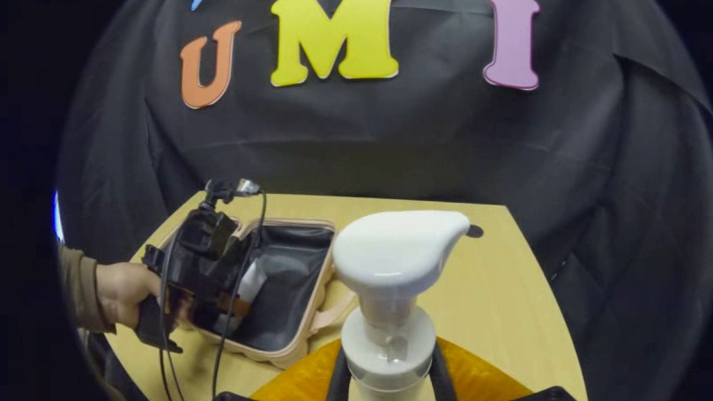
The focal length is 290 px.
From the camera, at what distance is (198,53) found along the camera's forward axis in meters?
0.696

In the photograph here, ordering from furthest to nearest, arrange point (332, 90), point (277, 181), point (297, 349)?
point (277, 181) > point (332, 90) > point (297, 349)

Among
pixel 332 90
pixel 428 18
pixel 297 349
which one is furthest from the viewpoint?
pixel 332 90

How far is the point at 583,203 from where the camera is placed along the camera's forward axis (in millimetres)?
672

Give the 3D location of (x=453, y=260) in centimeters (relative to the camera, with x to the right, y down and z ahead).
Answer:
(20.4, 14.4, 54.4)

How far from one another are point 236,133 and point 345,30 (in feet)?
1.573

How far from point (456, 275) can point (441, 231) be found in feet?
1.559

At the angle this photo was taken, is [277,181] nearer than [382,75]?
No

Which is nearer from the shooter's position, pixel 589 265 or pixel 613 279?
pixel 613 279

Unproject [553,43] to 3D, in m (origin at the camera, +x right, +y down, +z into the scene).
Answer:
(0.485, -0.483, 0.464)

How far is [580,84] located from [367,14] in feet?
1.990

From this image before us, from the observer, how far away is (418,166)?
28.76 inches

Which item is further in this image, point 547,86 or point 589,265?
point 589,265

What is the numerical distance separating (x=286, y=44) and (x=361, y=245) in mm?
768

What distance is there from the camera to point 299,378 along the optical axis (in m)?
0.092

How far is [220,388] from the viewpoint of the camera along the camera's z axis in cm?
30.5

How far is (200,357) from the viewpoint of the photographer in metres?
0.351

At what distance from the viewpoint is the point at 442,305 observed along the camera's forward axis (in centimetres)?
43.5

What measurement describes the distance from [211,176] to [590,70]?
128.7cm

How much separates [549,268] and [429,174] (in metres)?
0.654

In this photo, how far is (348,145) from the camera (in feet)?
2.432

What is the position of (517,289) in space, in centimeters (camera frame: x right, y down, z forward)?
(31.2, 19.7, 44.6)

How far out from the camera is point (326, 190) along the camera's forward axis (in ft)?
2.722
